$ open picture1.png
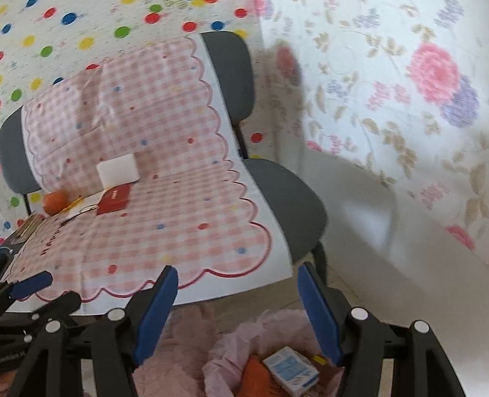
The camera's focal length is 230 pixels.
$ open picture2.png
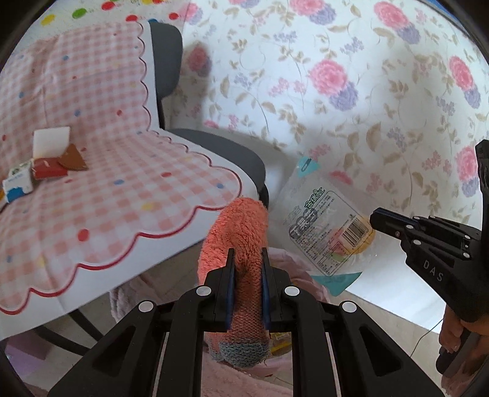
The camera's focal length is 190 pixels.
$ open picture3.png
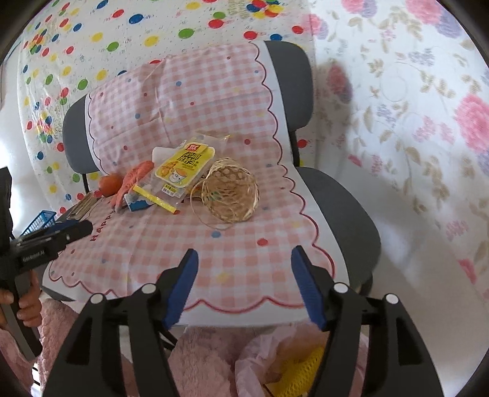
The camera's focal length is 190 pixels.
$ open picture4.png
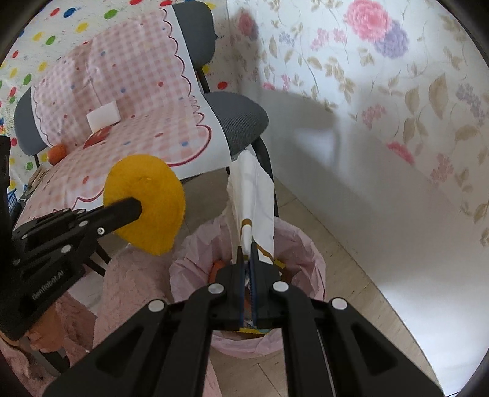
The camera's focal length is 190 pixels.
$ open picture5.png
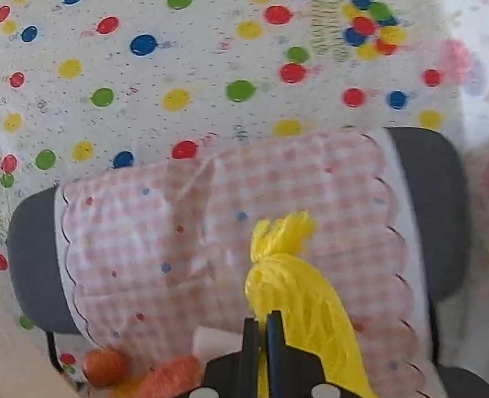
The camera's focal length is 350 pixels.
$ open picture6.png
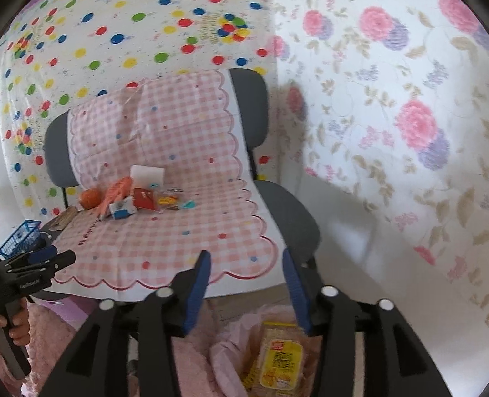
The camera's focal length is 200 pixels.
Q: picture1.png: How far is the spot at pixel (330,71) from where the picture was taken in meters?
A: ~0.495 m
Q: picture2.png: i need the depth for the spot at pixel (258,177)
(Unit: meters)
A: ~0.309 m
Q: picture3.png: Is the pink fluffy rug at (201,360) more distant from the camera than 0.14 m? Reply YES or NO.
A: YES
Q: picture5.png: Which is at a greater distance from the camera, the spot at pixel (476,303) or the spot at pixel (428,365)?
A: the spot at pixel (476,303)
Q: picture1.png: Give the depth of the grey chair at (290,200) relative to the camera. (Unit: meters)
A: ~0.354 m
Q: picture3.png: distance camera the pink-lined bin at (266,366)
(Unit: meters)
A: ~0.294 m
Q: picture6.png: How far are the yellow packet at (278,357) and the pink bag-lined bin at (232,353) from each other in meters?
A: ~0.111 m
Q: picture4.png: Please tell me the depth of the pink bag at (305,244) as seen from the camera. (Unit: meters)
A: ~0.327 m
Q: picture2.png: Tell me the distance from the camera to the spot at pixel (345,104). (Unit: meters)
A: ~0.398 m
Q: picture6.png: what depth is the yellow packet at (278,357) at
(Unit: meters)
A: ~0.351 m
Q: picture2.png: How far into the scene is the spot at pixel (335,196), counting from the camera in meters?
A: ~0.191 m
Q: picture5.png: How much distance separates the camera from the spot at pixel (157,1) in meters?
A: ~0.620 m
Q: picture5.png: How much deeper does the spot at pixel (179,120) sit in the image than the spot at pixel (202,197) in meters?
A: ~0.141 m
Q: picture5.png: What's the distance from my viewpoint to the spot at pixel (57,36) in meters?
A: ~0.625 m
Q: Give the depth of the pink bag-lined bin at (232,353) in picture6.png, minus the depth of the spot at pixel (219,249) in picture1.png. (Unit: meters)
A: 0.051 m
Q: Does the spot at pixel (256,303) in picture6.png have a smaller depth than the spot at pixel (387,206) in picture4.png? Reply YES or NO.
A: NO
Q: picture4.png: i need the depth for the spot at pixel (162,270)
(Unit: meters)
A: ~0.342 m
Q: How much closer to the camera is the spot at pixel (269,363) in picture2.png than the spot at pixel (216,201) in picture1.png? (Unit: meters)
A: 0.161 m
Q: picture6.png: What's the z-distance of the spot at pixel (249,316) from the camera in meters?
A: ~0.385 m
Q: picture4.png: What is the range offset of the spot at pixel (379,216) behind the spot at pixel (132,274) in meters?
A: ~0.102 m
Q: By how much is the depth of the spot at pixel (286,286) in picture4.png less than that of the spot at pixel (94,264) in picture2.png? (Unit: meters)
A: 0.055 m
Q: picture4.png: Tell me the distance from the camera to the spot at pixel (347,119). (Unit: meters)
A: ~0.373 m
